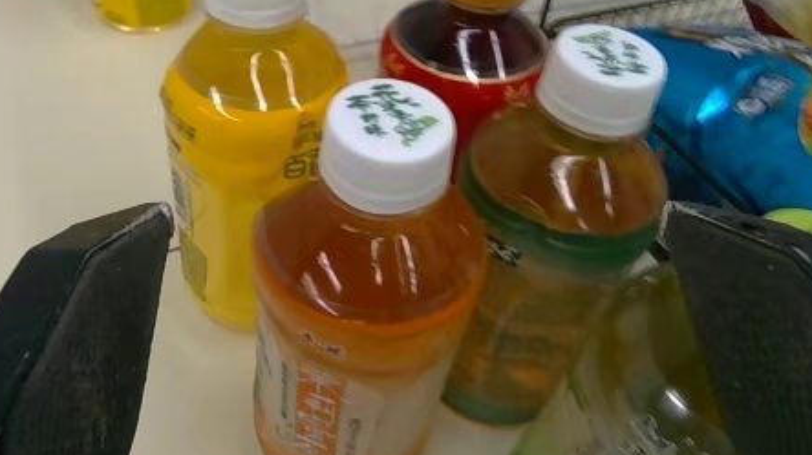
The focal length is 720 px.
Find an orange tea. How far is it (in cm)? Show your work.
Pixel: (364, 302)
Opposite edges: (256, 290), (479, 292)
Span in pixels = sqrt((479 - 256)**2 + (292 - 290)**2) = 223 px
Actual span ~ 5.7 cm
Distance = focal length * actual span / span in pixels = 720 * 5.7 / 223 = 18.4 cm
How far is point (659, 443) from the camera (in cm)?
15.6
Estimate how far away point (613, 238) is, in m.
0.20
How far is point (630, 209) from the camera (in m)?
0.20
